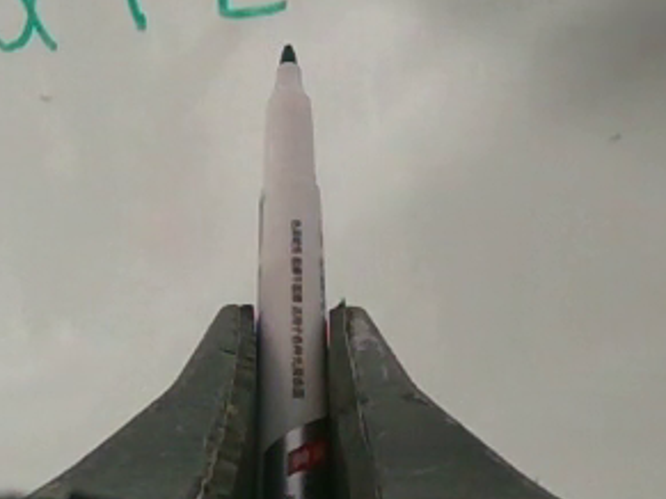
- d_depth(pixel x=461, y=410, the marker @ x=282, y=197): 13 cm.
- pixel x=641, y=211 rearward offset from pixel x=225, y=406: 13 cm.
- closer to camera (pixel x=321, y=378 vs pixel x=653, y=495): Pixel x=321, y=378.
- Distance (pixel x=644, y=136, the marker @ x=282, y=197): 10 cm.
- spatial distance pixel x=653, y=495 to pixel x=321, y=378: 20 cm.
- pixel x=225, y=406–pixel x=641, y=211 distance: 16 cm.
